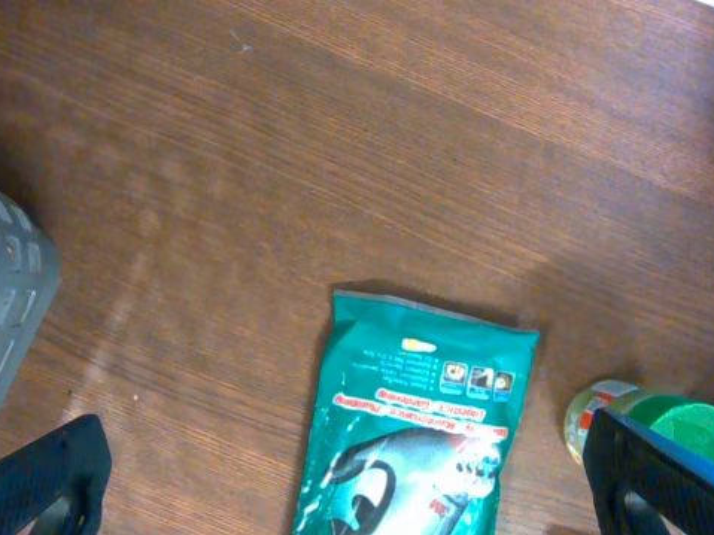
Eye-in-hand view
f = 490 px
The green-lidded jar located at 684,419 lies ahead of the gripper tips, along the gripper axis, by 12.4 cm.
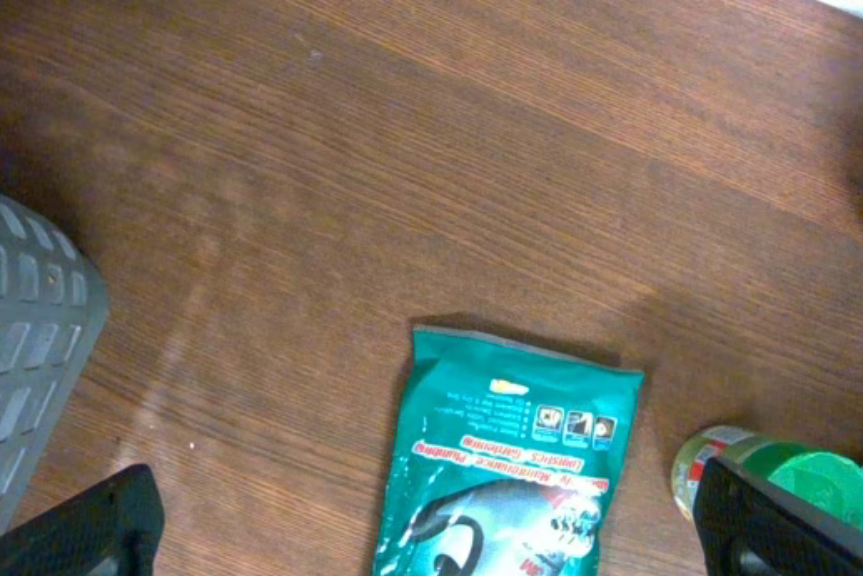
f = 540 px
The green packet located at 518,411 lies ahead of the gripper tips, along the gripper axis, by 18.3 cm.
